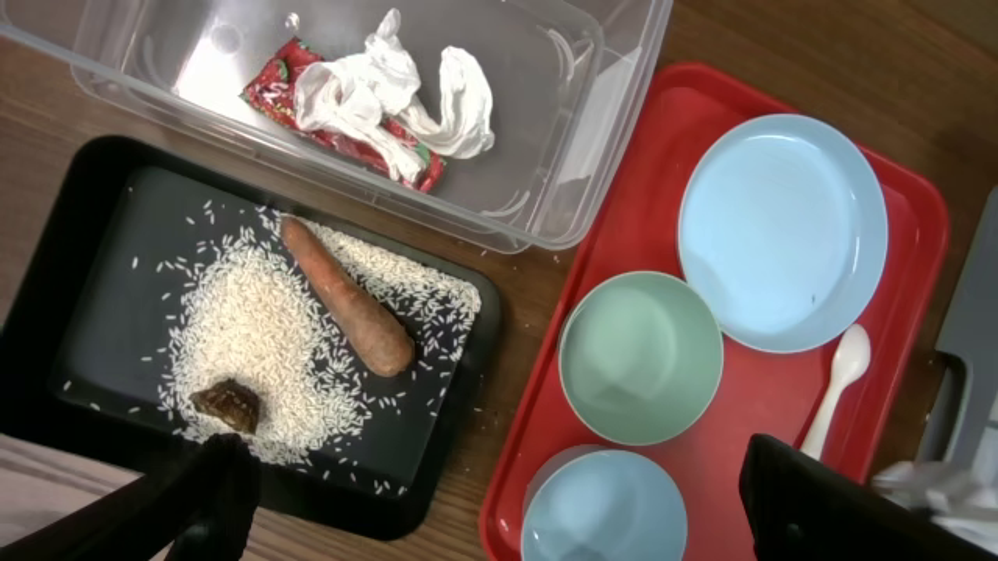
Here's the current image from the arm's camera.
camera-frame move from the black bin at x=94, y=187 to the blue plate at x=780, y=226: 47.9 centimetres to the right, 1.4 centimetres down and 9.2 centimetres forward
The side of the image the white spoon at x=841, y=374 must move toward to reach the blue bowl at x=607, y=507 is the left.
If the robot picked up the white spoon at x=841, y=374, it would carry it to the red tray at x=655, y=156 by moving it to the left in the frame.
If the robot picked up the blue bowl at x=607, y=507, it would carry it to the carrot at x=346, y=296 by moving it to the left in the frame.
